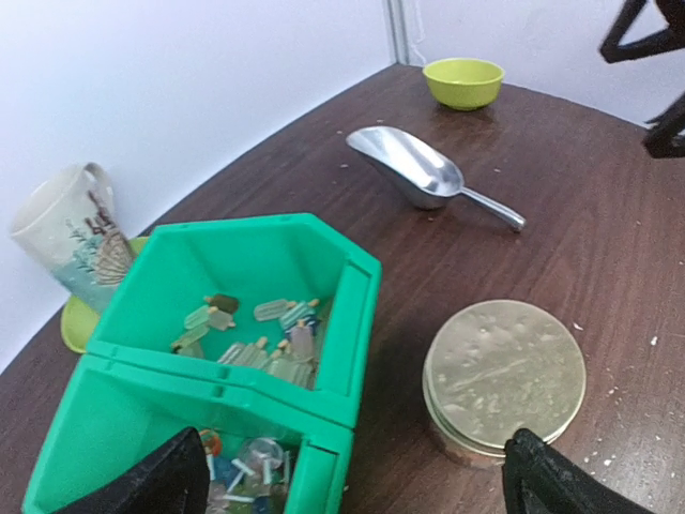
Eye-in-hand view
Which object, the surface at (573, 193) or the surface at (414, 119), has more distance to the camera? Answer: the surface at (414, 119)
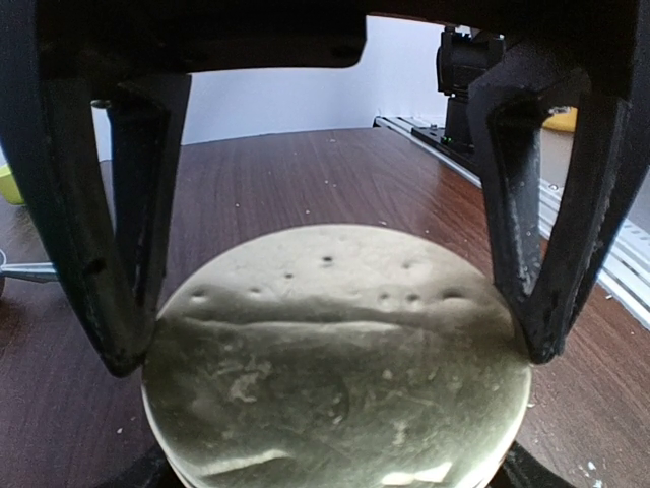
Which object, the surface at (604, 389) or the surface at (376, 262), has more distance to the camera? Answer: the surface at (604, 389)
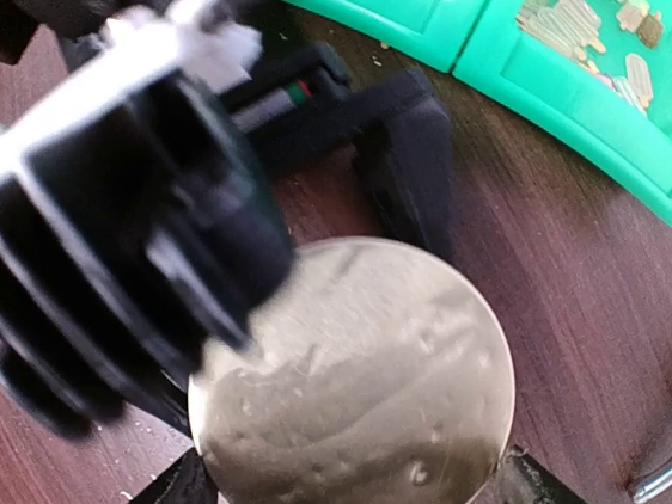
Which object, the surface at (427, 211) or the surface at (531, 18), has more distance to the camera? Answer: the surface at (531, 18)
